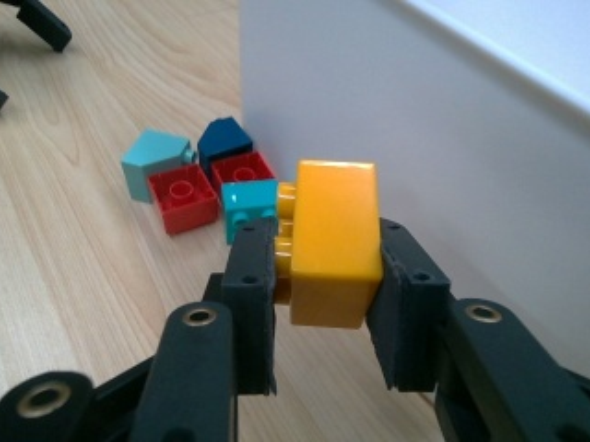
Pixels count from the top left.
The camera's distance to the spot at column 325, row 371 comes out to 0.19 m.
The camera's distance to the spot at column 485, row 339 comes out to 0.06 m.
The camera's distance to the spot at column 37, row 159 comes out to 0.26 m.
